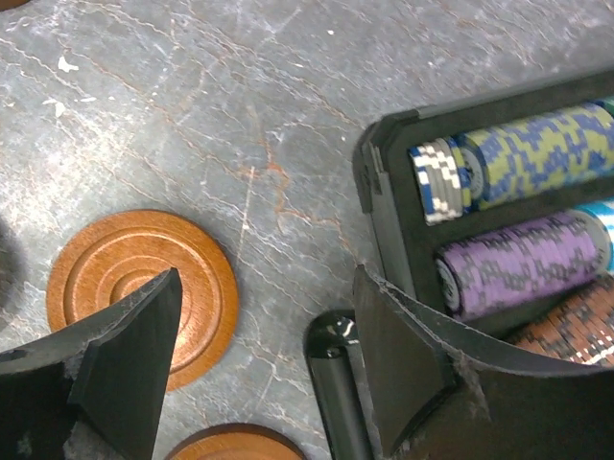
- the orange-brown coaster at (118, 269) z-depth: 23.1 centimeters
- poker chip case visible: yes
